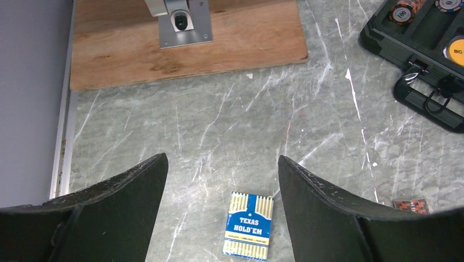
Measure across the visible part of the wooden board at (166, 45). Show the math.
True size ≈ 44.4 cm
Edges: (73, 45), (305, 45)
Apparent size = 305 − 73 = 232 px
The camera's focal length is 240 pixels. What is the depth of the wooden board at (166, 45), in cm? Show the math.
Depth = focal length × true size / apparent size = 240 × 44.4 / 232 = 45.9 cm
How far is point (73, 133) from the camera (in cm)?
42.4
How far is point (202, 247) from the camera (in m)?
0.363
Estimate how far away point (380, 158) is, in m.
0.385
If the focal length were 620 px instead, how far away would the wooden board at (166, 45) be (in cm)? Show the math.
Depth = focal length × true size / apparent size = 620 × 44.4 / 232 = 118.7 cm
